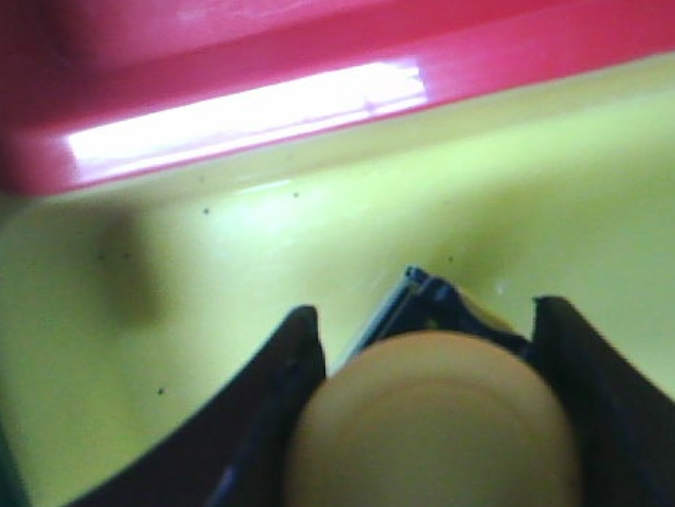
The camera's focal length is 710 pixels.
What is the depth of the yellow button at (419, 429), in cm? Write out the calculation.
Real size: about 3.4 cm
Endpoints: (298, 429), (570, 429)
Apparent size = 570 - 298 = 272 px
Distance = focal length * real size / apparent size = 710 * 3.4 / 272 = 8.9 cm
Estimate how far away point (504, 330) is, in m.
0.13
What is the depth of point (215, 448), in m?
0.07
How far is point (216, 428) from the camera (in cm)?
7.9
